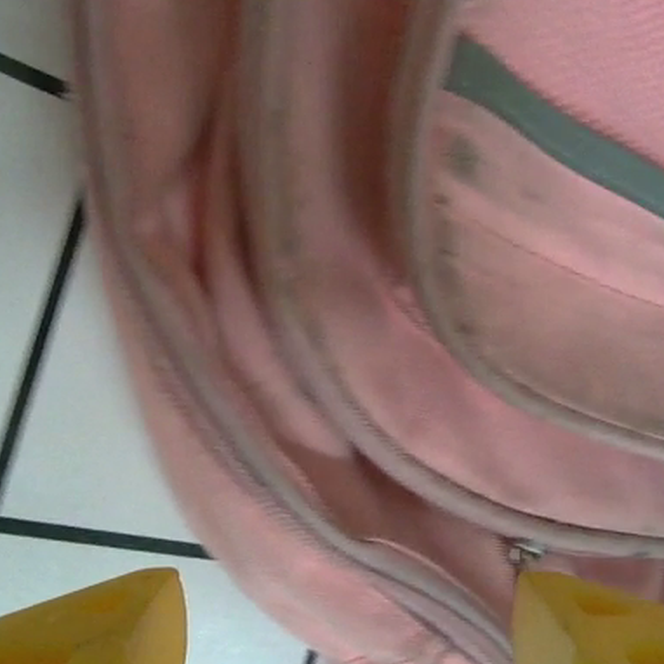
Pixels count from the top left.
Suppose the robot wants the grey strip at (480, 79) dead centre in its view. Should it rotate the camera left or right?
right
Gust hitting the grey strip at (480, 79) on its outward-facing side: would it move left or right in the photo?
left
